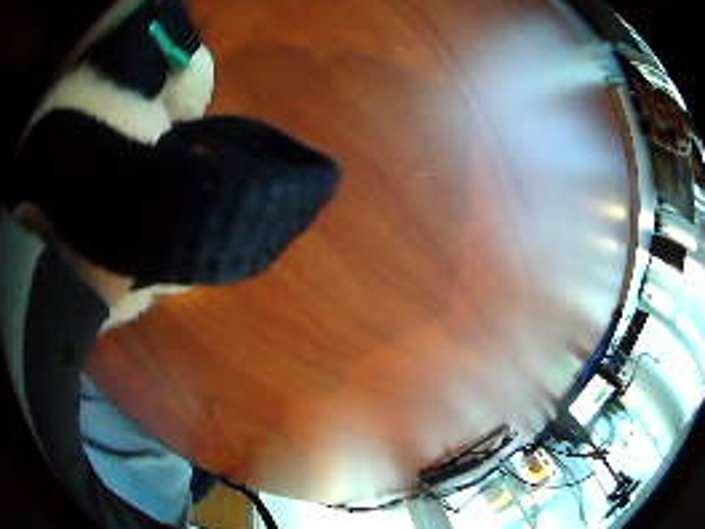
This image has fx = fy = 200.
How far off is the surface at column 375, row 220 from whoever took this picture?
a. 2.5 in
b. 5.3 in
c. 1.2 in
a.
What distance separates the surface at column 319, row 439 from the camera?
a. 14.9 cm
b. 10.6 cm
b.
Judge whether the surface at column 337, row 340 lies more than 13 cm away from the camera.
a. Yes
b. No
b.
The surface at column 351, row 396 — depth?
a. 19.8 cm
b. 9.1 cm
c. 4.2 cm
b.
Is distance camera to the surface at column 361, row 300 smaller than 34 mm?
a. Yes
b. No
b.
